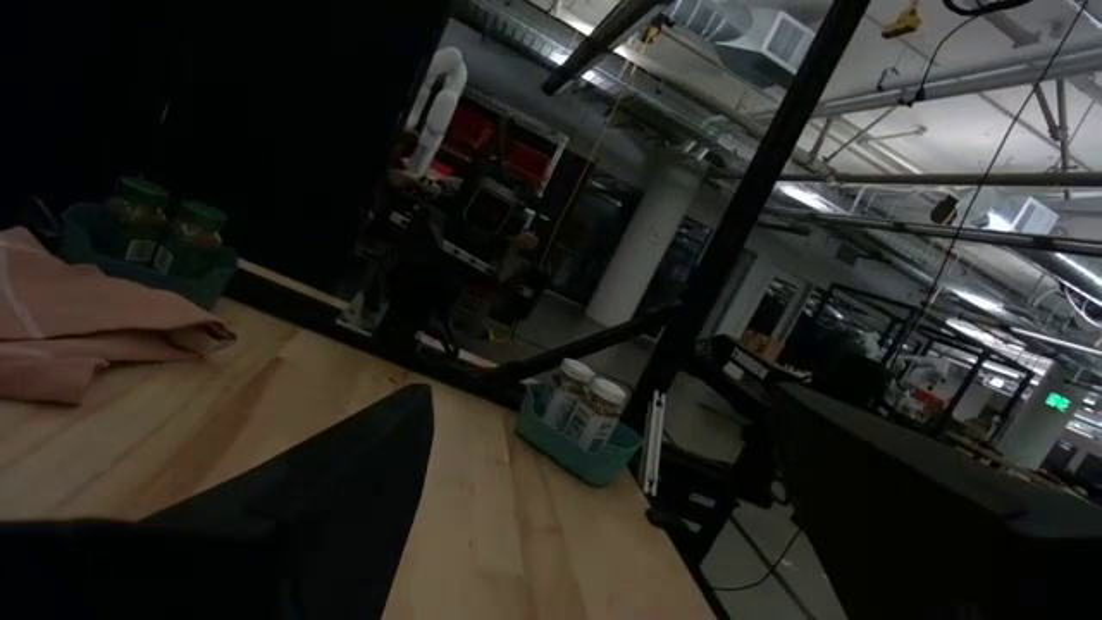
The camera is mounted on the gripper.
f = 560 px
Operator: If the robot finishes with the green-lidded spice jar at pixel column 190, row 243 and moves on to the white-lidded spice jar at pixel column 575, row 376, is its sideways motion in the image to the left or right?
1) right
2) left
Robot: 1)
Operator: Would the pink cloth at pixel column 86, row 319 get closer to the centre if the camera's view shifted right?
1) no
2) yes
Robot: 1)
